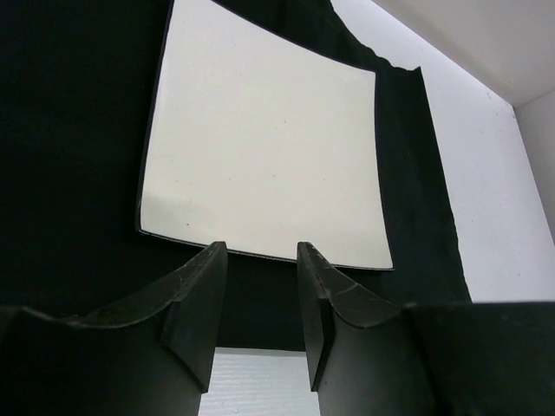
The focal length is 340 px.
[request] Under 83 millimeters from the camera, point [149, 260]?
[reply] no
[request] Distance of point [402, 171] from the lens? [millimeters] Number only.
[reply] 385
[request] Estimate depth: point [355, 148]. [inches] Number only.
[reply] 12.9
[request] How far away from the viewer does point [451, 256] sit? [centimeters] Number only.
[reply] 38.5
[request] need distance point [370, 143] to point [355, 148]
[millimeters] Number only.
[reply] 23
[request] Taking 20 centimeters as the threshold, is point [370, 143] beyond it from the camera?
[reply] yes
